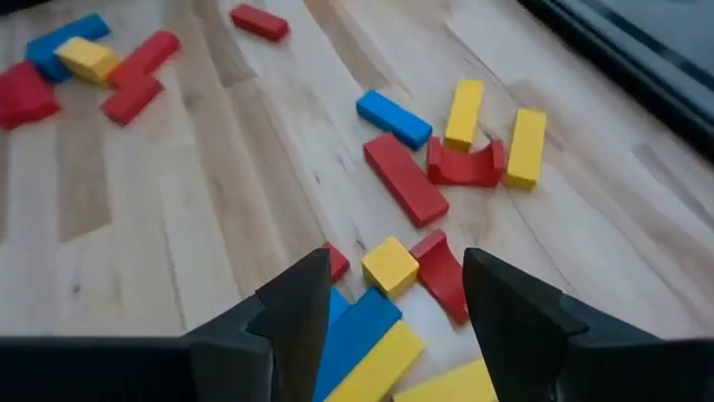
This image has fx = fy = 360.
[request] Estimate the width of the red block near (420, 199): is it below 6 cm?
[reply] yep
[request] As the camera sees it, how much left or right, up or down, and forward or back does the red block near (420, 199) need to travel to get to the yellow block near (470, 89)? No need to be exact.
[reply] right: 6 cm, up: 11 cm, forward: 5 cm
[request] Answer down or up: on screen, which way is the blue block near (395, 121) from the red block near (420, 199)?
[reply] up
